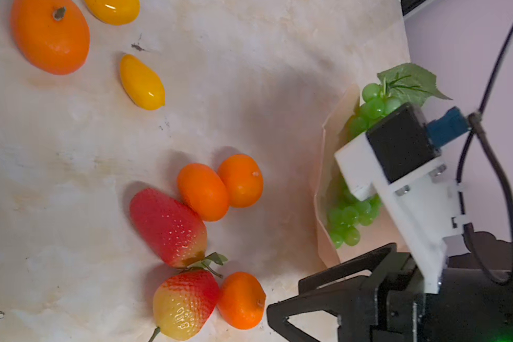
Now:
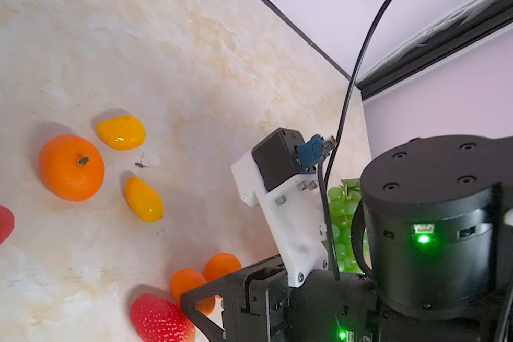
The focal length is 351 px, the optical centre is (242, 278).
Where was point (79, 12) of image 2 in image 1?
out of view
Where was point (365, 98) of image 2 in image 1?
[406, 11]
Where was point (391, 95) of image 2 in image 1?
[435, 5]
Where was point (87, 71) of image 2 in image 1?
out of view
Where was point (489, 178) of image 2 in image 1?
out of view
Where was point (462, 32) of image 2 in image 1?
out of view
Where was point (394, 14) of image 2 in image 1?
out of view
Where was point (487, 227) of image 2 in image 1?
out of view
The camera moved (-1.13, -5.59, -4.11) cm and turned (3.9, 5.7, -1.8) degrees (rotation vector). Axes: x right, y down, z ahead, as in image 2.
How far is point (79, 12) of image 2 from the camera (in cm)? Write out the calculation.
Same point in image 1: out of view, so can't triangulate
Depth ≈ 28.9 cm
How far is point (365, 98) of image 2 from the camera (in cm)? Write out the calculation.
Same point in image 1: (406, 11)
Lens distortion: small, but non-square pixels can throw off triangulation
Depth ≈ 82.9 cm
